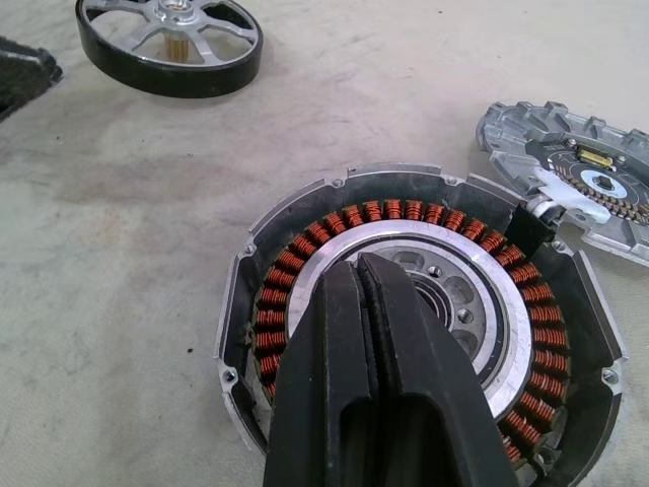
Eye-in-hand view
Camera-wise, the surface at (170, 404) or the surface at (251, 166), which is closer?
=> The nearer one is the surface at (170, 404).
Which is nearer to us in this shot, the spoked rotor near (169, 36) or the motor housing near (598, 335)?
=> That would be the motor housing.
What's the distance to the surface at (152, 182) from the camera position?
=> I'd say 0.154 m.
